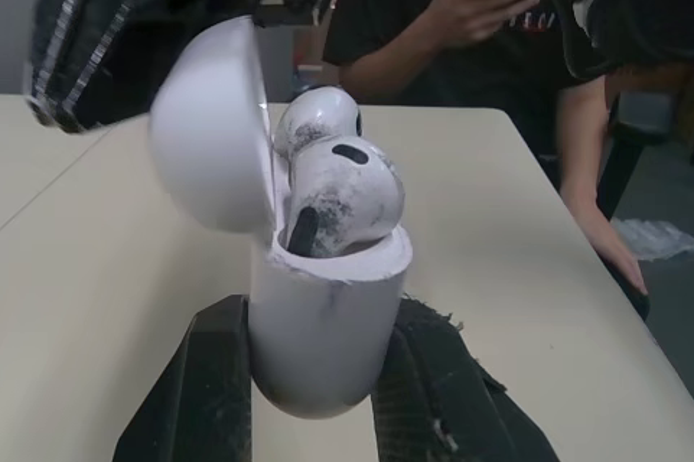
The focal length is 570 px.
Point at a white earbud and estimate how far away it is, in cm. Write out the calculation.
Location: (347, 189)
Opposite edges: (292, 194), (403, 200)
Size in the image = √((403 − 292)² + (200 − 194)²) = 111 px
Actual size ≈ 1.4 cm
Depth = focal length × actual size / size in the image = 570 × 1.4 / 111 = 7.2 cm
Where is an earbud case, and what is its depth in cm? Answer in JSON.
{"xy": [322, 312], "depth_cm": 6.8}
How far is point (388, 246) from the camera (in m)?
0.071
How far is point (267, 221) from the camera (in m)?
0.069
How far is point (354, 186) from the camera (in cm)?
7.1
